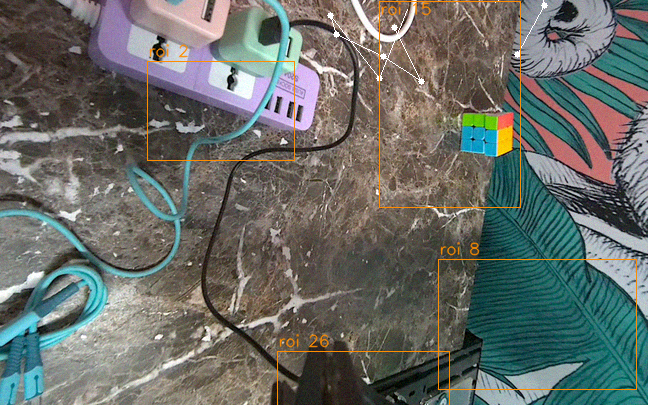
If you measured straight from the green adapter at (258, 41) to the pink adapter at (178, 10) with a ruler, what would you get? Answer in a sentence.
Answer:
The green adapter at (258, 41) and the pink adapter at (178, 10) sit about 4.4 centimetres from each other.
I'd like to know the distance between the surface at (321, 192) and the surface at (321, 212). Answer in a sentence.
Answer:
distance from the surface at (321, 192) to the surface at (321, 212) is roughly 2.0 centimetres
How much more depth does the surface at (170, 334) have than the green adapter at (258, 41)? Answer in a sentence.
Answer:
How much farther the surface at (170, 334) is than the green adapter at (258, 41) from the camera: 7.9 centimetres.
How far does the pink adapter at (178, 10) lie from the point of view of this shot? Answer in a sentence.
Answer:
In this image, the depth of the pink adapter at (178, 10) is roughly 15.9 centimetres.
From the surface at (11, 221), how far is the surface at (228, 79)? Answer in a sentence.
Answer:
Measured point to point, the surface at (11, 221) and the surface at (228, 79) are 14.7 centimetres apart.
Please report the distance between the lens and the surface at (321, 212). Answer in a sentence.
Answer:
The surface at (321, 212) has a depth from the camera of 35.1 centimetres.
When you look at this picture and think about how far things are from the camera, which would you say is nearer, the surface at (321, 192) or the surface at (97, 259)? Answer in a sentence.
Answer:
Comparing the surface at (321, 192) and the surface at (97, 259), the smaller distance from the camera belongs to the surface at (97, 259).
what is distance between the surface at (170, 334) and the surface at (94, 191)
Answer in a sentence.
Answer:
The surface at (170, 334) and the surface at (94, 191) are 11.5 centimetres apart.
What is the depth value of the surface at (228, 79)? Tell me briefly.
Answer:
The depth at the surface at (228, 79) is 23.4 centimetres.
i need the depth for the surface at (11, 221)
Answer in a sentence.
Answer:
The z-distance from the camera to the surface at (11, 221) is 19.4 centimetres.
